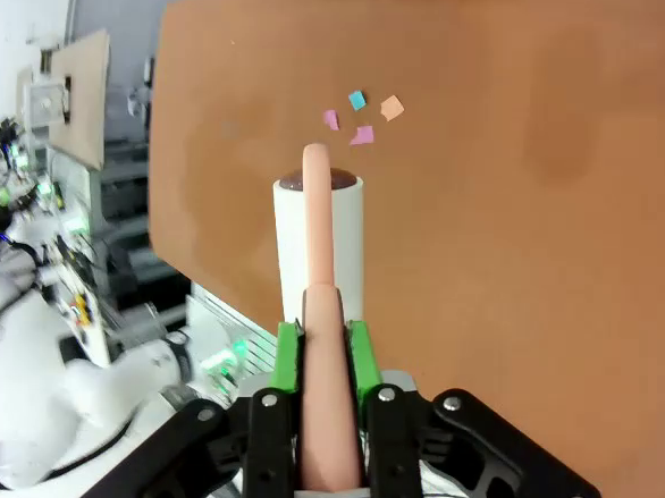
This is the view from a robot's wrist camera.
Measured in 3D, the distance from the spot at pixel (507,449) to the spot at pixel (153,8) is two hundred ninety-four centimetres.
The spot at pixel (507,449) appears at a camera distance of nine centimetres.
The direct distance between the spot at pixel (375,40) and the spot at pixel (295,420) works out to forty-six centimetres.
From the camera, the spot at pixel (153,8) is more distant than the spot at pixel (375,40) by one hundred seventy-five centimetres.
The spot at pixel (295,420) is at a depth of eleven centimetres.
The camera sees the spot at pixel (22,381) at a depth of two hundred eighty-eight centimetres.
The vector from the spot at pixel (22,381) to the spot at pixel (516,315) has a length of four hundred twelve centimetres.
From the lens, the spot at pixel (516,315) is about forty-one centimetres away.
